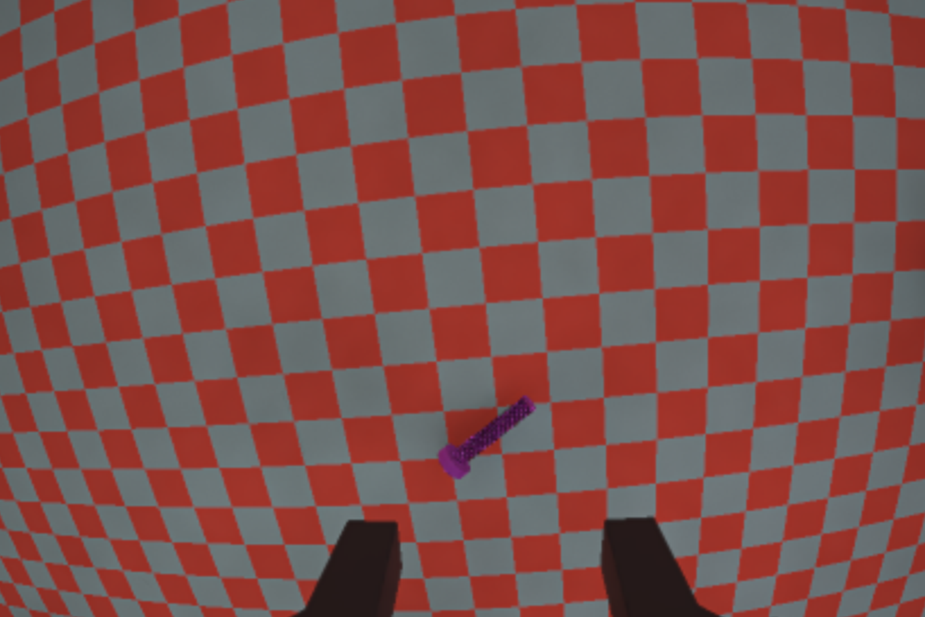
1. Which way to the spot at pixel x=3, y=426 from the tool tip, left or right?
The spot at pixel x=3, y=426 is positioned to the gripper's left.
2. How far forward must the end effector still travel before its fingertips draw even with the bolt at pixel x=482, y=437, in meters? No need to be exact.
Moving straight along its axis, the tool tip reaches the level of the bolt at pixel x=482, y=437 after 0.02 m.
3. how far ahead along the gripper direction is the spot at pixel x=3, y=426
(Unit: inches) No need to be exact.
The approach depth from the fingertips to the spot at pixel x=3, y=426 is about 1 in.
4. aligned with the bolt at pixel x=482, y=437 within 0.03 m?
yes
